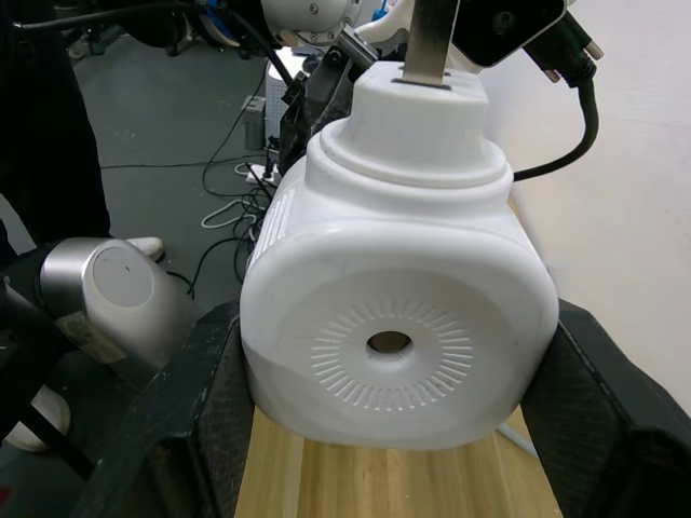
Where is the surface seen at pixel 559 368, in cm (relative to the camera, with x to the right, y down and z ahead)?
(3.8, 1.9, 7.4)

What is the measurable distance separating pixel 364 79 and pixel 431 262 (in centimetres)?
3.2

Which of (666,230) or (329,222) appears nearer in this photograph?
(329,222)

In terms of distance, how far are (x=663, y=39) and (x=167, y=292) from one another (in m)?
0.500

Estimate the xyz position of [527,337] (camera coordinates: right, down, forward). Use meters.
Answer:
(0.032, 0.013, 0.074)

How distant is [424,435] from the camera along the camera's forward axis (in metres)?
0.088

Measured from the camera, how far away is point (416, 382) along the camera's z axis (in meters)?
0.083

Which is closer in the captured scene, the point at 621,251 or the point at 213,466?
the point at 213,466

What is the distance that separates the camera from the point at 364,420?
0.086m

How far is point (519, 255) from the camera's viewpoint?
6.7 centimetres

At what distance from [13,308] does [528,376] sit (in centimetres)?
30.5

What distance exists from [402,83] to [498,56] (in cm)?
11.6

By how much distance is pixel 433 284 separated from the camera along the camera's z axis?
0.069 m

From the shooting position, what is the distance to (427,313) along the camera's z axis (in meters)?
0.073

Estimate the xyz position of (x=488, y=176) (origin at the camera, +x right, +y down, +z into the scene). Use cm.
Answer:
(2.4, -1.4, 6.9)

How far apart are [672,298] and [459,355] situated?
0.334 metres

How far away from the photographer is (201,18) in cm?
26.8

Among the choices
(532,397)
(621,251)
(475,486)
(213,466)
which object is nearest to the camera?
(213,466)

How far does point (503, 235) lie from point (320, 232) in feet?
0.096

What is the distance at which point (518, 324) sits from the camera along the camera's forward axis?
72mm

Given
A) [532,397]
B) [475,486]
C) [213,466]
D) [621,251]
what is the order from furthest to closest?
[621,251] → [475,486] → [532,397] → [213,466]

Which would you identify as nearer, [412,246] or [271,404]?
[412,246]

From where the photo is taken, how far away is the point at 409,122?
65 millimetres
